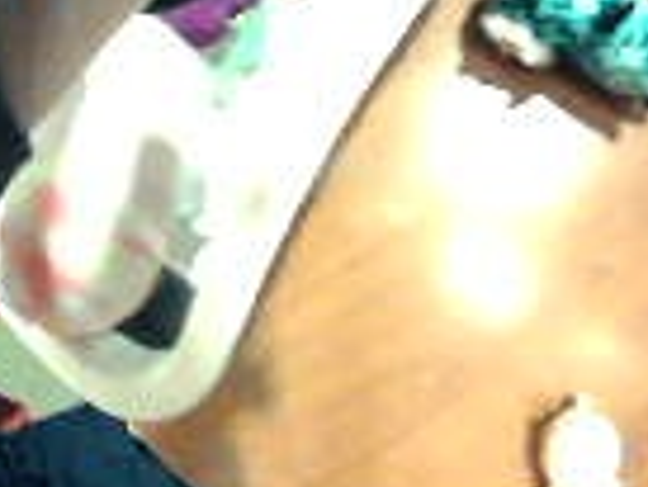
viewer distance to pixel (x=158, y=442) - 29.8 centimetres
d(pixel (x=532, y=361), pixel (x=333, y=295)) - 14.6 centimetres
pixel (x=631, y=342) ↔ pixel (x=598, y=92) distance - 19.6 centimetres
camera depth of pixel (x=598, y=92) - 21.9 centimetres
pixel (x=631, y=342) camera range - 21.7 centimetres
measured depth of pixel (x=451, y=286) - 24.7 centimetres
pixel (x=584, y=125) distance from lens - 22.3 centimetres
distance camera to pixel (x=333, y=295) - 26.5 centimetres
